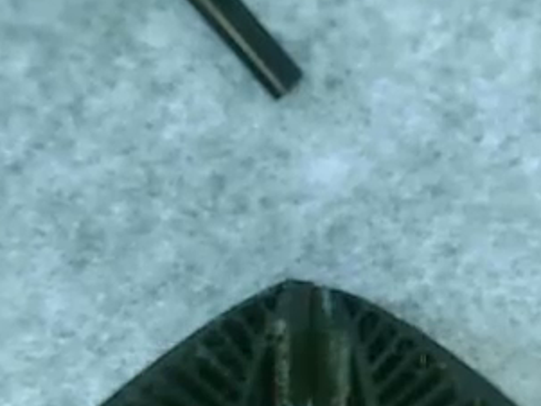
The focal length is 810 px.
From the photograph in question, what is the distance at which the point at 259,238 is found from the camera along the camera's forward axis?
0.11 metres

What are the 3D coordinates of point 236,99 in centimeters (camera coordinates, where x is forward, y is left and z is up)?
(10.3, 0.4, 1.3)

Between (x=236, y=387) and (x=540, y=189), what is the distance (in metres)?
0.04

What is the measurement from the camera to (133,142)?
0.11 metres

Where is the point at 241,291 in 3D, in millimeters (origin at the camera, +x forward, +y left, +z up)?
(117, 4, -12)

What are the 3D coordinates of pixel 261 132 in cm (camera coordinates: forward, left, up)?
(10.5, 0.1, 0.9)

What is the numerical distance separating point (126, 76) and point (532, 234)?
56mm

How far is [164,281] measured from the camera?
0.387 feet

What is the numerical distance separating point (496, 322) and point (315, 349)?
2.6 cm

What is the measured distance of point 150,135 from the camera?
107 mm

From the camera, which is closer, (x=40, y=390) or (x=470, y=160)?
(x=470, y=160)

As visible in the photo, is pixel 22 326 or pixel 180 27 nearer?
pixel 180 27

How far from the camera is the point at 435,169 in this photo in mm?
102

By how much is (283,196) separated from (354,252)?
13mm

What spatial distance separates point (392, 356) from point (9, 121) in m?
0.06

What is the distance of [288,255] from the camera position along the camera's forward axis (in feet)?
0.37

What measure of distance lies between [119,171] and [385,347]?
0.137ft

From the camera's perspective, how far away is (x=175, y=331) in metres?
0.12

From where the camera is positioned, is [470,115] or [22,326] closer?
[470,115]

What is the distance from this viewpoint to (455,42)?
3.68 inches

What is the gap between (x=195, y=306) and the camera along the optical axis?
119 millimetres
